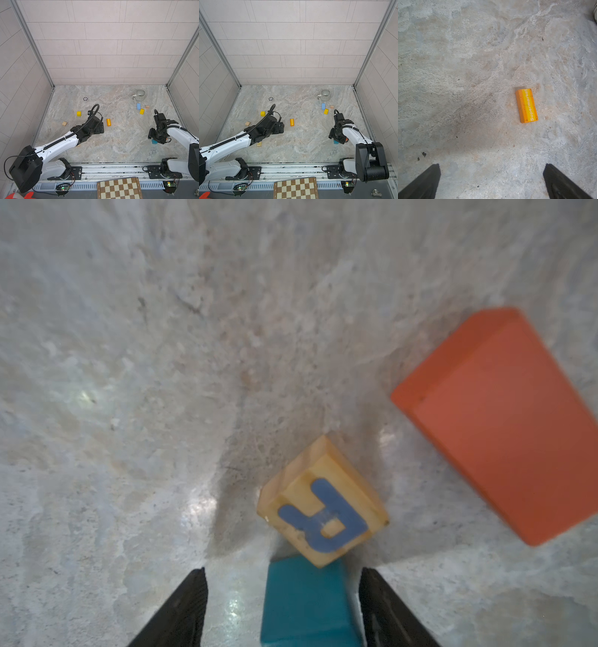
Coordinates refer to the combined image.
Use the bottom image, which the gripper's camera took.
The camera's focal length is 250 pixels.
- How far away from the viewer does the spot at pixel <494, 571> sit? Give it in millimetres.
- 101 mm
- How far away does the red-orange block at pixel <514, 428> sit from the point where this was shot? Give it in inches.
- 2.6 in
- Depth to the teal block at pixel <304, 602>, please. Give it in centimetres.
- 8.2 cm
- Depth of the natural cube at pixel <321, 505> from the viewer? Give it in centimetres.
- 7.4 cm
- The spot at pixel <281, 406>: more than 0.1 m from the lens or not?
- no
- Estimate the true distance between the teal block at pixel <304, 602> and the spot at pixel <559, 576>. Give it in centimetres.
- 10.0 cm
